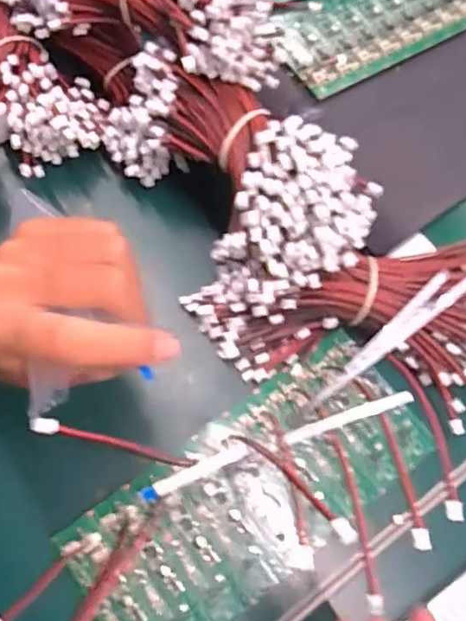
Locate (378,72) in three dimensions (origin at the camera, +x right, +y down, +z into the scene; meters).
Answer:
(0.107, -0.176, 0.416)

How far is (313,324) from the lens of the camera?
34.1 cm

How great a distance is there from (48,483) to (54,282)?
0.505 ft

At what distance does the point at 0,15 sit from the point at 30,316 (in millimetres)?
268

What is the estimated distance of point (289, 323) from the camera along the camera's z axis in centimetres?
34.4

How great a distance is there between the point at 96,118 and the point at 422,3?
27.7cm

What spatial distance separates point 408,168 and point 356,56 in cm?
9.0

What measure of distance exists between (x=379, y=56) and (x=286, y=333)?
0.228 metres

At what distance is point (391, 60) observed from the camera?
16.49 inches

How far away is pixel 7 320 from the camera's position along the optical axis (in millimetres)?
205

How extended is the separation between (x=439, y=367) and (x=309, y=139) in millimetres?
147

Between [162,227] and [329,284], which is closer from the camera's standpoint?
[329,284]

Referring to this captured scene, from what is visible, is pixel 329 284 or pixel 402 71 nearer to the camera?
pixel 329 284

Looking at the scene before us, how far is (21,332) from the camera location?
0.656 ft

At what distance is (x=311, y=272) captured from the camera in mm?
312

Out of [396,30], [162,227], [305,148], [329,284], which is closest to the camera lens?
[305,148]

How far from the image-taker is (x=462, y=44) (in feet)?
1.444

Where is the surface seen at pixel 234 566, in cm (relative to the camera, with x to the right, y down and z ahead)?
(0.0, 13.0, 30.4)

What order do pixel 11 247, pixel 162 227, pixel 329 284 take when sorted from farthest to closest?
pixel 162 227
pixel 329 284
pixel 11 247

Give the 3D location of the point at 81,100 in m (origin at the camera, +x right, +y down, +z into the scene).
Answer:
(-0.101, -0.140, 0.367)

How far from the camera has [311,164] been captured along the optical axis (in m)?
0.286

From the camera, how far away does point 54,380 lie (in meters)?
0.206

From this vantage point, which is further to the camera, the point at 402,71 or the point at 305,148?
the point at 402,71
